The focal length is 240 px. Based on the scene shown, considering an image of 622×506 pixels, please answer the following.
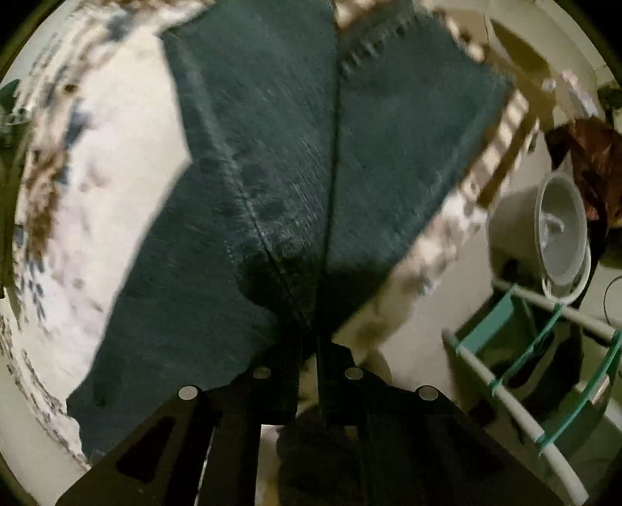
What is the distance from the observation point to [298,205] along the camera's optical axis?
99 mm

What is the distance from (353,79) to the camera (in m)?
0.09

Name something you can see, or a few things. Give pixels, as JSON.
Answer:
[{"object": "grey bowl", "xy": [560, 238]}]

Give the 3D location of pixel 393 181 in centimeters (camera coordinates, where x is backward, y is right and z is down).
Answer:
(-9.6, 3.7, -3.7)

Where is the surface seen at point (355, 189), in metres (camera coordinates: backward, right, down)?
(-0.097, 0.020, -0.032)

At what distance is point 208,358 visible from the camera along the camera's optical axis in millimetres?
110

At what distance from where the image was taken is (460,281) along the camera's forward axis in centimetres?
54.5

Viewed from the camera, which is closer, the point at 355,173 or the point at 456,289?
the point at 355,173

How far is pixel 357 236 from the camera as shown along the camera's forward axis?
0.10 meters

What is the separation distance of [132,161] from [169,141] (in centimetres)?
2.4

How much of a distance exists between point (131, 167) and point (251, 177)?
0.210ft

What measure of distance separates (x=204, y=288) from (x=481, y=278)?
2.249 ft

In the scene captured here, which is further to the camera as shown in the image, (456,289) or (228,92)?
(456,289)

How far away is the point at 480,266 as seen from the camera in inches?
21.07

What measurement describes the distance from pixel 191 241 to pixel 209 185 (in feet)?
0.09

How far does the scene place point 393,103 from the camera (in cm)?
8.8

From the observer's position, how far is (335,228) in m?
0.10
